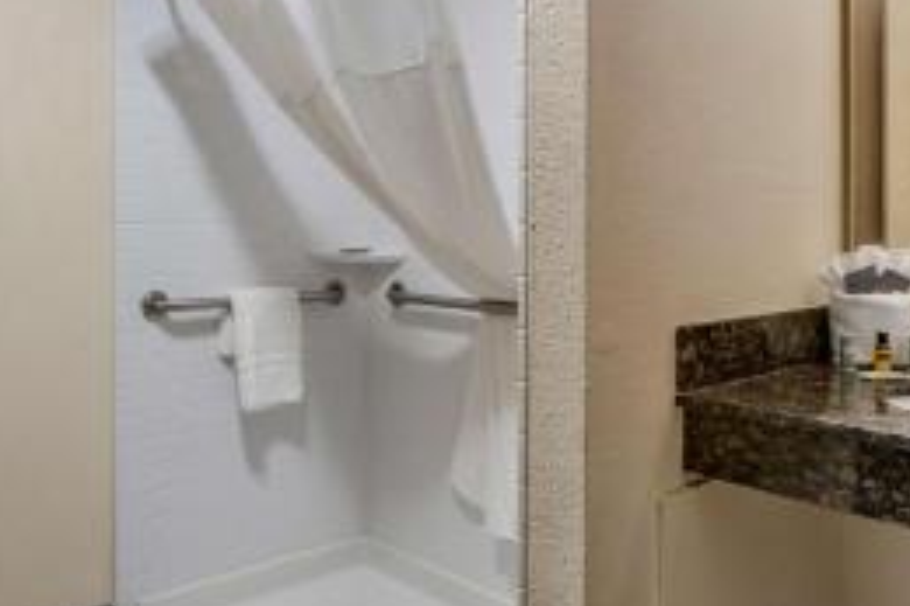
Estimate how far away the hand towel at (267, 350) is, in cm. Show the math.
Edge pixels: (259, 287), (262, 412)
True size ≈ 36.6 cm
Size in the image = √((262 - 259)² + (412 - 287)²) = 125 px
Focal length ≈ 860 px
Depth = focal length × true size / size in the image = 860 × 36.6 / 125 = 251.8 cm
